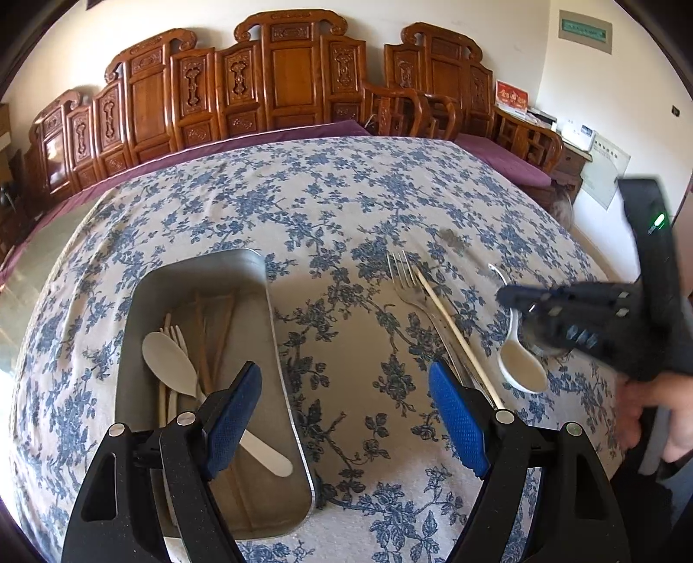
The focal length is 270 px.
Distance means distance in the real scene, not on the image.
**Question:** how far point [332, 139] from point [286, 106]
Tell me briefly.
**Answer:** Point [332, 139] and point [286, 106] are 66.6 centimeters apart.

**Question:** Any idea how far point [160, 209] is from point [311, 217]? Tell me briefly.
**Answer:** The Euclidean distance from point [160, 209] to point [311, 217] measures 27.5 centimeters.

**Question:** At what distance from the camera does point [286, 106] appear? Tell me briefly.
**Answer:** Point [286, 106] lies at roughly 96.8 centimeters from the camera.

